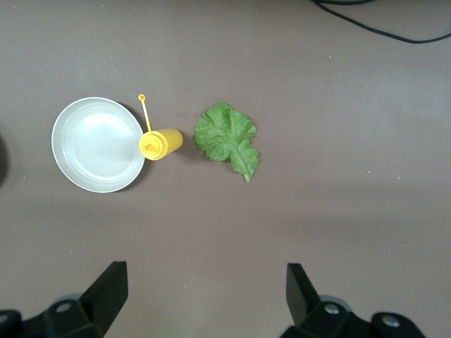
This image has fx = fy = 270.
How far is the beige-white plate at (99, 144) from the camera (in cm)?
56.3
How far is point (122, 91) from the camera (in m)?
0.565
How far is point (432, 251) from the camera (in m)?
0.602
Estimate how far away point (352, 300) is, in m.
0.630
